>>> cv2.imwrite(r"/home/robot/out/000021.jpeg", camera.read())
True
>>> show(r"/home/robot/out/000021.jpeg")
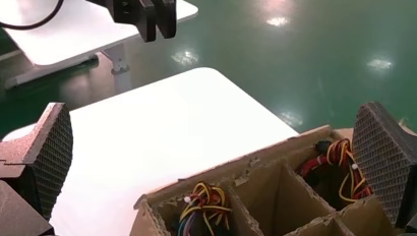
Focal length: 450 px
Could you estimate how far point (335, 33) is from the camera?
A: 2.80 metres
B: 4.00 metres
A

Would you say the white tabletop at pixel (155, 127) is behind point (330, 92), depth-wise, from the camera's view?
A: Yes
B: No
B

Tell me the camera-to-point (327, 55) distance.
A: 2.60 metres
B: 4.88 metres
A

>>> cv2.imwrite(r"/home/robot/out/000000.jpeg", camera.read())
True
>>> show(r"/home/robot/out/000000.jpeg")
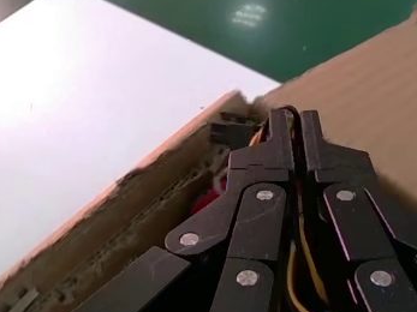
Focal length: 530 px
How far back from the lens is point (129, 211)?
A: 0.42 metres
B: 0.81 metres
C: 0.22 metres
C

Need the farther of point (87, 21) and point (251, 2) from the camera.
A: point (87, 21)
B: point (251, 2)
B

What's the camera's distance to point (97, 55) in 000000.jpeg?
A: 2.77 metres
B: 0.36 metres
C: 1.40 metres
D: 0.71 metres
D

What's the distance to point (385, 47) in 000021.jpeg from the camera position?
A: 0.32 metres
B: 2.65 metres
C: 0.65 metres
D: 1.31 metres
B

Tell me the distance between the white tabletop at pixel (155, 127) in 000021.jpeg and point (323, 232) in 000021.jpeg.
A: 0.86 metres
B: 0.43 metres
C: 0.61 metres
C

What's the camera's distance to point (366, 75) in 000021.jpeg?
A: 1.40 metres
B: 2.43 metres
B

